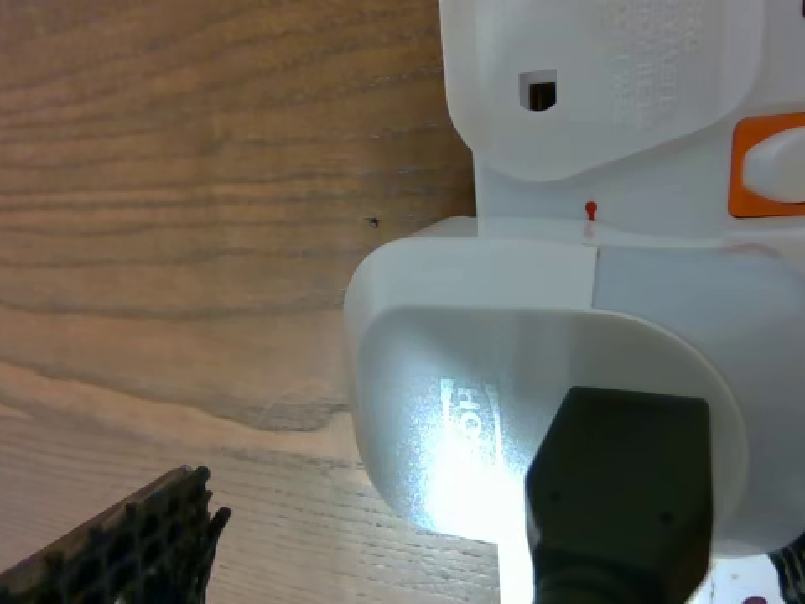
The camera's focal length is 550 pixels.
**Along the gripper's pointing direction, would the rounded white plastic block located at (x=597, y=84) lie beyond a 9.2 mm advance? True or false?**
true

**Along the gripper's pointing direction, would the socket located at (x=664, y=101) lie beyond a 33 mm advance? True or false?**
false

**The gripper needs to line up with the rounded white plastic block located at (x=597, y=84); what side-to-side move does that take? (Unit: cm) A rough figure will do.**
2 cm to the right

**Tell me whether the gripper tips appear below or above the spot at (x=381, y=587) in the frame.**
above

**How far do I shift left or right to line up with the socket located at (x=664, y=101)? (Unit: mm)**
32 mm to the right

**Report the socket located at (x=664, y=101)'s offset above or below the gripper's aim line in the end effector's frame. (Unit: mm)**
64 mm up

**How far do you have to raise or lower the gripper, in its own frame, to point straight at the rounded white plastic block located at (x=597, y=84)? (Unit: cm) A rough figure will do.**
7 cm up

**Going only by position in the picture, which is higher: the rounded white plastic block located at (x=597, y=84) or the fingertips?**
the rounded white plastic block located at (x=597, y=84)

